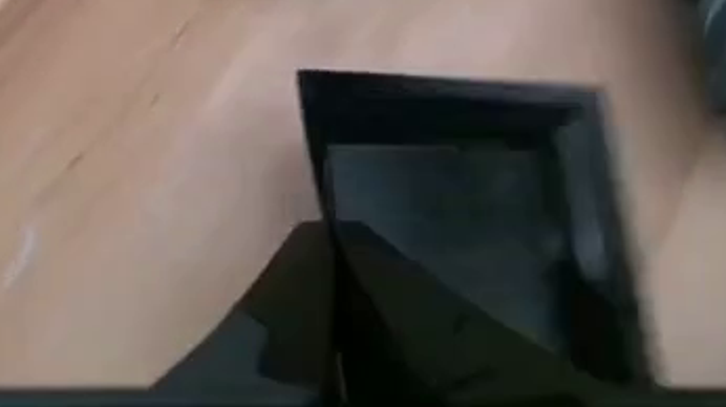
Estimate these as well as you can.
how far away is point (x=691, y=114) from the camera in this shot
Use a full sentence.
The distance from the camera to point (x=691, y=114) is 0.159 meters.
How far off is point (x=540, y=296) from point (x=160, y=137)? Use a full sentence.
Between point (x=160, y=137) and point (x=540, y=296), the distance is 0.079 meters.
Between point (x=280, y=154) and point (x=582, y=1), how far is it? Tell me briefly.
Straight-line distance, point (x=582, y=1) to point (x=280, y=154): 0.079 meters.
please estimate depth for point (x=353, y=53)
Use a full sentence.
Looking through the camera, point (x=353, y=53) is about 0.145 meters away.
